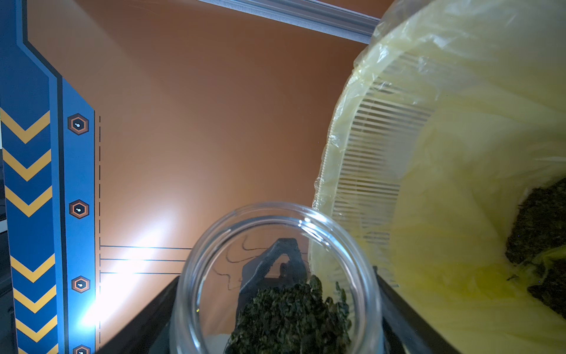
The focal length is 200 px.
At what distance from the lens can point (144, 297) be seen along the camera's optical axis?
56.9 cm

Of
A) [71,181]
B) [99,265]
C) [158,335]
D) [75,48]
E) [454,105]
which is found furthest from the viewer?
[99,265]

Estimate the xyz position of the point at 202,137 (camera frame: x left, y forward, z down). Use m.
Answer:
(0.203, 0.538, -0.090)

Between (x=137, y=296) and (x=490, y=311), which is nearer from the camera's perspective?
(x=490, y=311)

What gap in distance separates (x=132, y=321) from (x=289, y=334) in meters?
0.050

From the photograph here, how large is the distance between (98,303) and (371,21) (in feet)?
3.413

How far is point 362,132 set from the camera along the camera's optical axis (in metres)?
0.216

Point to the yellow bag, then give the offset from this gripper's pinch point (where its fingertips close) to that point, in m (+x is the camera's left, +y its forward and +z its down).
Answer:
[459,183], offset (-0.222, 0.146, -0.038)

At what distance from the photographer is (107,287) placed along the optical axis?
0.545 metres

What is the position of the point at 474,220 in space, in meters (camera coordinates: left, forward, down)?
(-0.254, 0.254, 0.057)

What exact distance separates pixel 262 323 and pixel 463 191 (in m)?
0.295

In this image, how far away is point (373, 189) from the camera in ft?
0.773

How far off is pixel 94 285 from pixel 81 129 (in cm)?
38.9

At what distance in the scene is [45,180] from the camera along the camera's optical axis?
0.481m

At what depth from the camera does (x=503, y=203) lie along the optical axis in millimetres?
260

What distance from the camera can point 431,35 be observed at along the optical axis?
12.1 cm

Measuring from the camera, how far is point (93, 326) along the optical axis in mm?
552

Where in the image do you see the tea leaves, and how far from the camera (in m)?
(291, 313), 0.072 m
